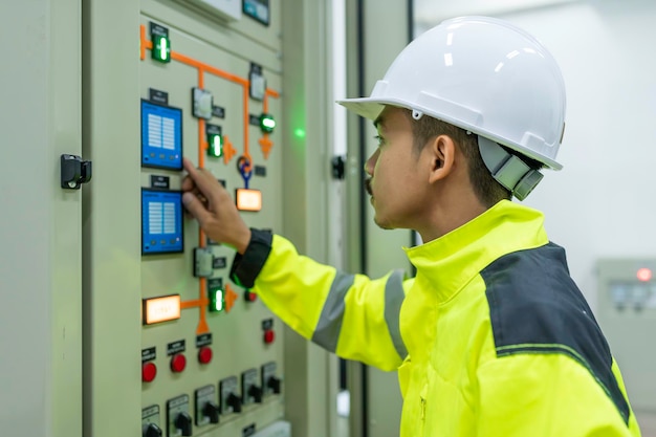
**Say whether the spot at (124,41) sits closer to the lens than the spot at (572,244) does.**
yes

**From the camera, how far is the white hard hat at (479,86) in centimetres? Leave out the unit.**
128

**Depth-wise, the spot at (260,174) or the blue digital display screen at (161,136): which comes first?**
blue digital display screen at (161,136)

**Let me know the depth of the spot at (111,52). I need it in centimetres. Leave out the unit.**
133

